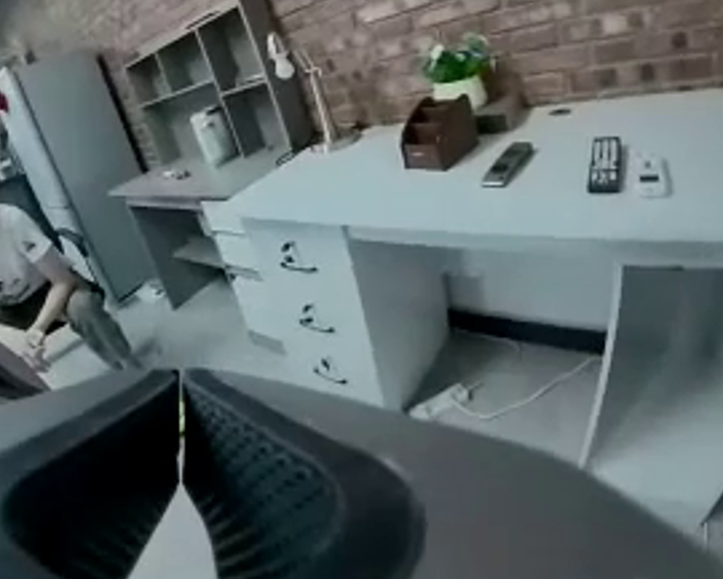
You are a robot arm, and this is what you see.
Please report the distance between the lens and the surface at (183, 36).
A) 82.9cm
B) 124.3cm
B) 124.3cm
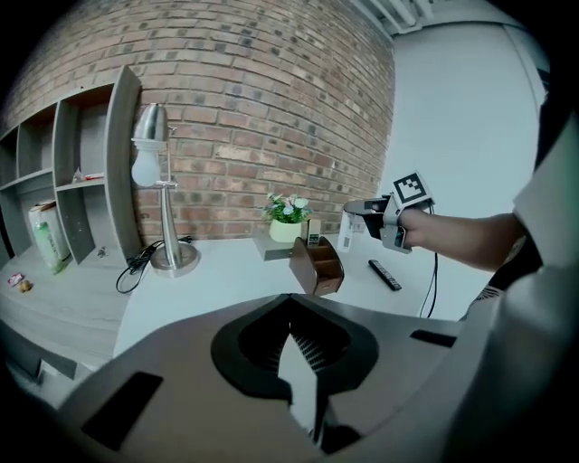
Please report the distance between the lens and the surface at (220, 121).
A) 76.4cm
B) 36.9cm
B) 36.9cm
